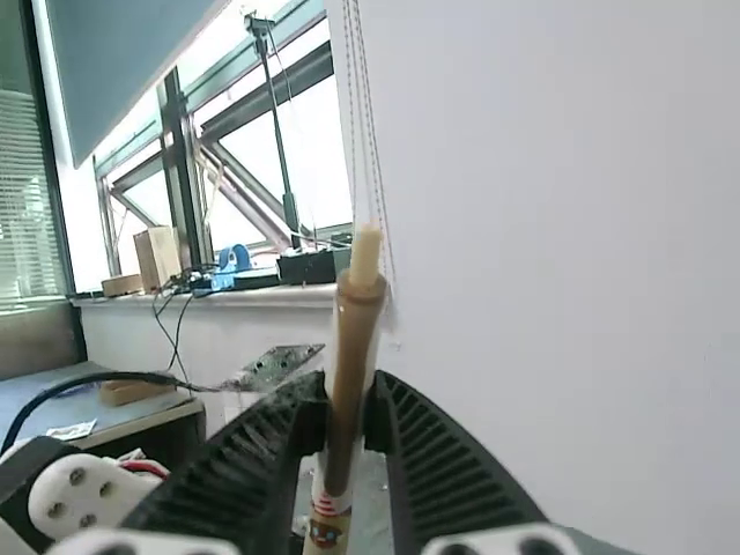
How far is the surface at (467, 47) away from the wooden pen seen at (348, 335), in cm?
The distance is about 59.4 centimeters.
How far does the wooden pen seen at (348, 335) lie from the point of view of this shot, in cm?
Approximately 11.4 centimeters.
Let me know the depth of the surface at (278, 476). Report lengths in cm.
Somewhere near 9.1 centimeters.
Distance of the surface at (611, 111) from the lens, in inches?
20.0 inches, roughly.
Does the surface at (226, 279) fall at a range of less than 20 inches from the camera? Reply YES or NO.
NO
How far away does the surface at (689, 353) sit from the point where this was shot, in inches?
Maybe 19.0 inches.
